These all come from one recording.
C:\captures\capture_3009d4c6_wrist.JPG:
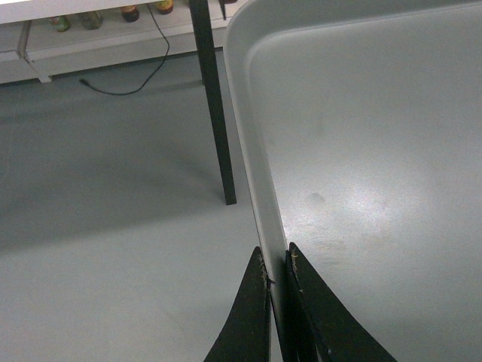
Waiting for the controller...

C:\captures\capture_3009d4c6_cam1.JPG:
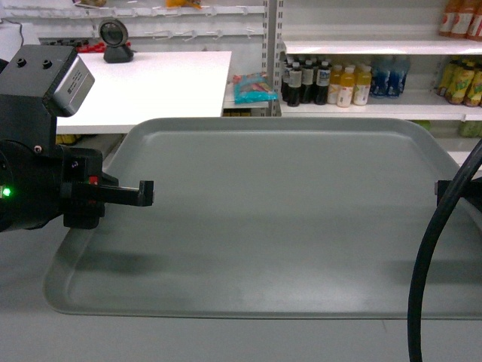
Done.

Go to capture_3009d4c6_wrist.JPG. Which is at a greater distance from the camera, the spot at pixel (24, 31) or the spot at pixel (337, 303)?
spot at pixel (24, 31)
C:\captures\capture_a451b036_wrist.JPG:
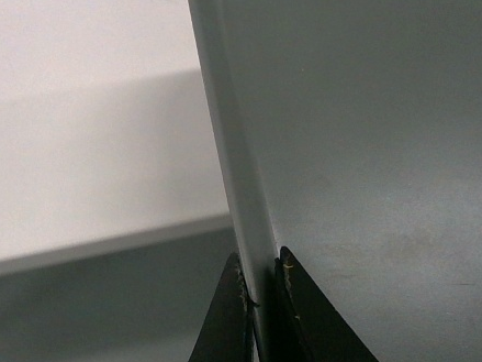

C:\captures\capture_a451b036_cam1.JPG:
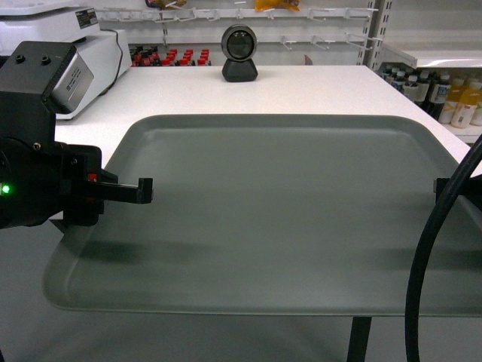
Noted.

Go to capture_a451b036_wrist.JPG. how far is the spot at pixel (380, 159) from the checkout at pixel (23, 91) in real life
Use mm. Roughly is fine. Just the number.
203
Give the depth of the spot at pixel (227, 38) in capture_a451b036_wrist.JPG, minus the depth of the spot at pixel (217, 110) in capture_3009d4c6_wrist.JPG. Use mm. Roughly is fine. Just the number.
-635
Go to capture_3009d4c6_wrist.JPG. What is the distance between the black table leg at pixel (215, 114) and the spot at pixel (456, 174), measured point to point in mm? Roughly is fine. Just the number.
698
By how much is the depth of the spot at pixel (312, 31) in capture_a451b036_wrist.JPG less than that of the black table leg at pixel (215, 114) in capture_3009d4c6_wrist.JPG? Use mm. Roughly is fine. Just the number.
636
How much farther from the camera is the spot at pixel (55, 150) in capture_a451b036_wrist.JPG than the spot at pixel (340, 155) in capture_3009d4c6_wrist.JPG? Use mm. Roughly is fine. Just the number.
104
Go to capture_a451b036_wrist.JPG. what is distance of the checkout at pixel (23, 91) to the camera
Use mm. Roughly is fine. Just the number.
238
